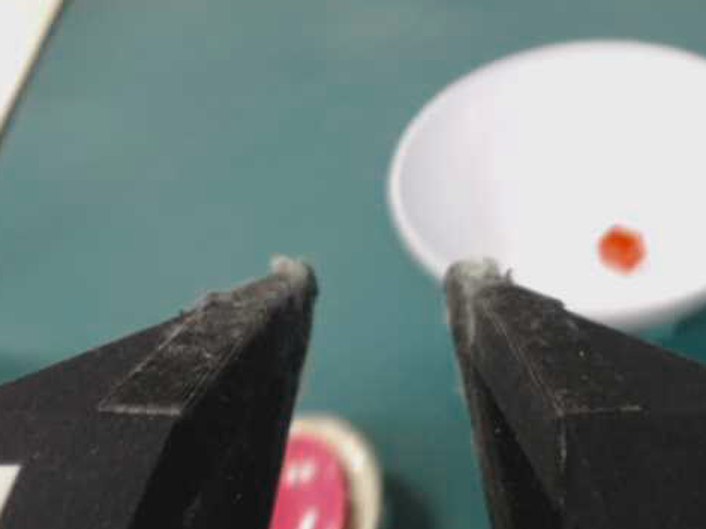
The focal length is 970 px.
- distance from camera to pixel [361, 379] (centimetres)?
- 41.2 centimetres
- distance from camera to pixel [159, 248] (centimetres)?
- 49.9 centimetres
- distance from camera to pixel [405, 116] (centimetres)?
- 53.3 centimetres
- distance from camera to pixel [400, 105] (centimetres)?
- 54.1 centimetres
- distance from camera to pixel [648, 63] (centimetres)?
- 41.8 centimetres
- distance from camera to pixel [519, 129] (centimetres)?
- 44.1 centimetres
